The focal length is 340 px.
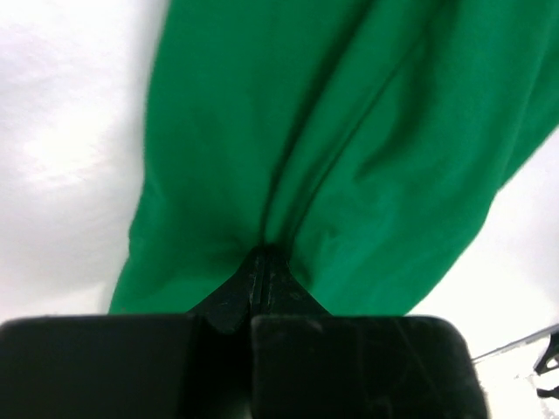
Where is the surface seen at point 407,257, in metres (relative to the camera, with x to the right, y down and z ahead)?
(0.064, 0.022, 0.174)

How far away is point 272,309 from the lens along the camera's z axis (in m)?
0.081

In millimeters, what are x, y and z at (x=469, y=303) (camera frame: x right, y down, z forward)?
(135, 64, 245)

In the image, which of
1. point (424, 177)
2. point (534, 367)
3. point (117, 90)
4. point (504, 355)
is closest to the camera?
point (117, 90)

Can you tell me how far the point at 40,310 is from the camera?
14.1cm

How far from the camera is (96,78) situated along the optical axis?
0.096 metres

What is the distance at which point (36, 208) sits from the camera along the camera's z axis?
11.4cm

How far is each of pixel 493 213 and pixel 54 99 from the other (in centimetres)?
20.4

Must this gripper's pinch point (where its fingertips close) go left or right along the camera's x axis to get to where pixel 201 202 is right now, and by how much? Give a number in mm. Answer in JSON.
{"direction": "left", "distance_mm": 24}

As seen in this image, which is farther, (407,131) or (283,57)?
(407,131)

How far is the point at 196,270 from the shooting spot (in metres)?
0.144

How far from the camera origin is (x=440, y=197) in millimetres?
155

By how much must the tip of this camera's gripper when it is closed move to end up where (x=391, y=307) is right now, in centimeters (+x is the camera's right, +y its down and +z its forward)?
(7.1, 3.9, 5.2)

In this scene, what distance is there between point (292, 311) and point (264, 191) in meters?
0.062

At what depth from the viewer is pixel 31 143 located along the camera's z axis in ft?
0.333

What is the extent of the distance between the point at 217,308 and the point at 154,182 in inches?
2.27

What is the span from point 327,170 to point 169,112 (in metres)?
0.061

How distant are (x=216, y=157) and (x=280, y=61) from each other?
0.038 meters

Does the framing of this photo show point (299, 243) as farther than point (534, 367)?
No

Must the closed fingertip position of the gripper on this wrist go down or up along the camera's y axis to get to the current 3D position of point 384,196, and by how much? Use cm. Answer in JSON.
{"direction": "up", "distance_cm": 2.4}

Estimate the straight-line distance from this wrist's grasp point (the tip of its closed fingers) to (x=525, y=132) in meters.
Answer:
0.127

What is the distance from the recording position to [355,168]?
0.452 ft

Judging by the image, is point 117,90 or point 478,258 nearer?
point 117,90

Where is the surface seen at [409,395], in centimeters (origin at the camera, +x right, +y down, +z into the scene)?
(1.1, 1.6, 3.0)

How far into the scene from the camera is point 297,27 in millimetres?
104

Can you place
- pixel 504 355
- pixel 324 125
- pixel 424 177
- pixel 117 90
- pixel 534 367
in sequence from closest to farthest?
pixel 117 90 < pixel 324 125 < pixel 424 177 < pixel 504 355 < pixel 534 367

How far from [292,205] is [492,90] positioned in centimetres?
9.0
